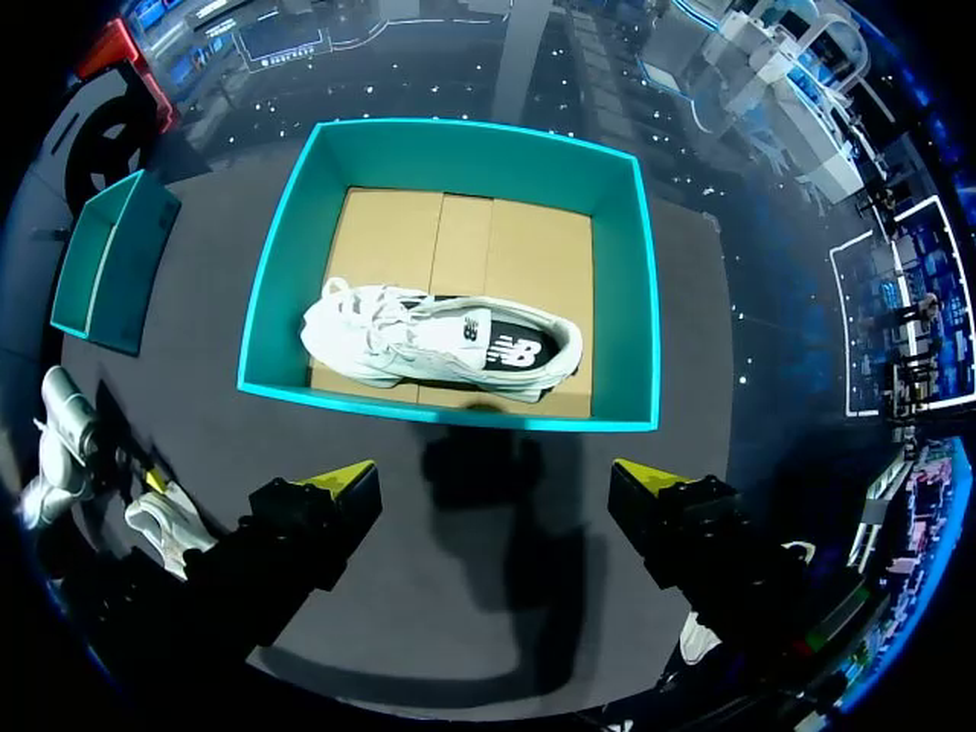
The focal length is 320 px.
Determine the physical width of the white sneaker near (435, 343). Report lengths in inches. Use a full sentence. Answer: From the image, the width of the white sneaker near (435, 343) is estimated at 3.0in.
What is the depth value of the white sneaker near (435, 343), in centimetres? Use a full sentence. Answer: The camera sees the white sneaker near (435, 343) at a depth of 27.9cm.
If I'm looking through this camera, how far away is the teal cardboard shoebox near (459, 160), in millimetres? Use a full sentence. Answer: In this image, the depth of the teal cardboard shoebox near (459, 160) is roughly 337mm.
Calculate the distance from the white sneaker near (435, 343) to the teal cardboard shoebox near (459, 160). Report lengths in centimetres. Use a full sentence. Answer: The distance of the white sneaker near (435, 343) from the teal cardboard shoebox near (459, 160) is about 22.8cm.
